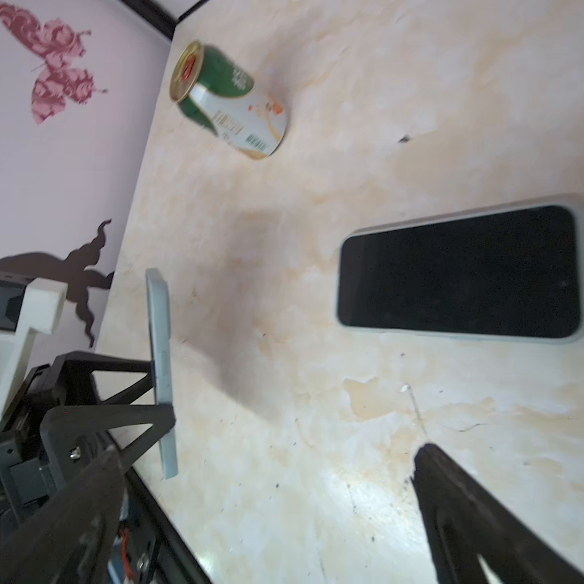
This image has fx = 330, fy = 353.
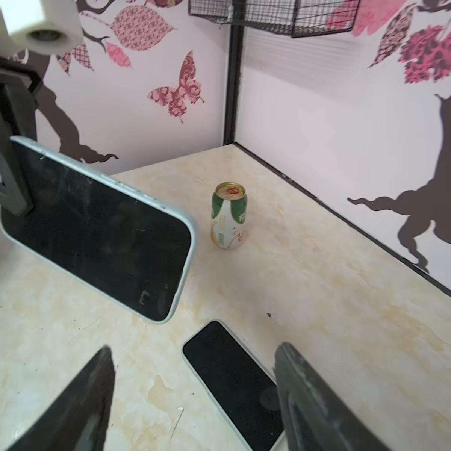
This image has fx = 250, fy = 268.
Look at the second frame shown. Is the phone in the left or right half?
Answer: left
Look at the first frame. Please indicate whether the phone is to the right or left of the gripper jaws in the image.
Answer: right
